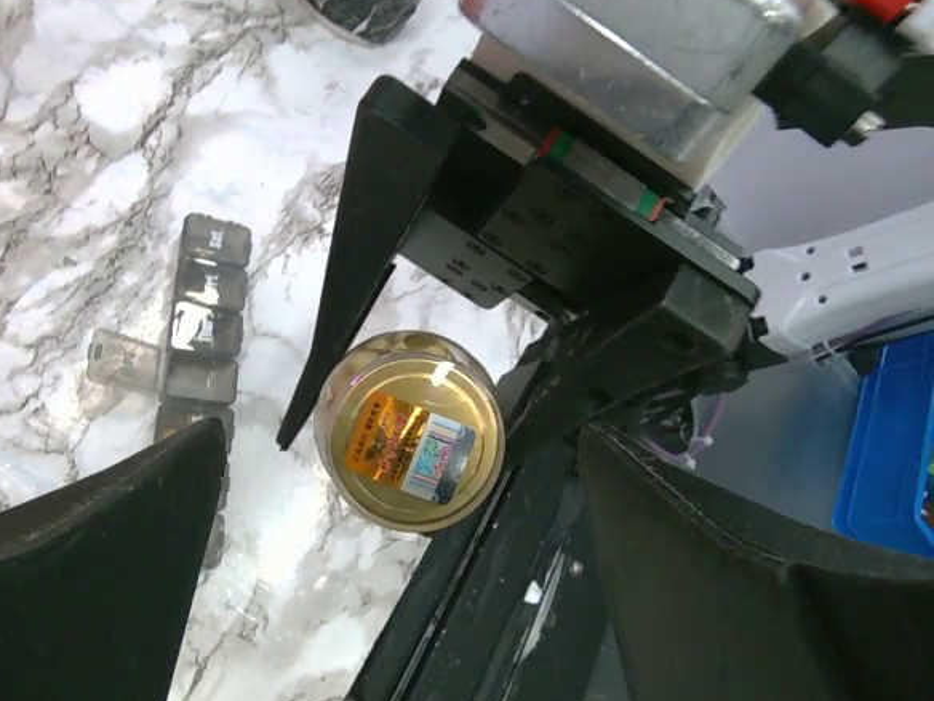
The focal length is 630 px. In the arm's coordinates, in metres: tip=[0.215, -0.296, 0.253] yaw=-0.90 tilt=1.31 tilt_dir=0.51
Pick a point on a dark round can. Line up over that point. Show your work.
Dark round can: pixel (367, 0)
Where the gripper would land: (399, 435)
Gap right in the image ~ 0.062 m, after correcting for the viewing angle (in raw pixels, the point is left of the landing spot)
Gap up in the image ~ 0.386 m
Image right, in the arm's axes = (cos(yaw), sin(yaw)) = (cos(-0.90), sin(-0.90)) = (0.622, -0.783)
Image up, in the arm's axes = (-sin(yaw), cos(yaw)) = (0.783, 0.622)
Move = gap right * image right + gap up * image up = 0.062 * (0.622, -0.783) + 0.386 * (0.783, 0.622) = (0.341, 0.192) m
Goal = tip + move = (0.215, -0.296) + (0.341, 0.192) = (0.556, -0.104) m
Length of the move = sqrt(0.341**2 + 0.192**2) = 0.391 m
Already lined up (within 0.02 m)? 0.391 >= 0.02, so no
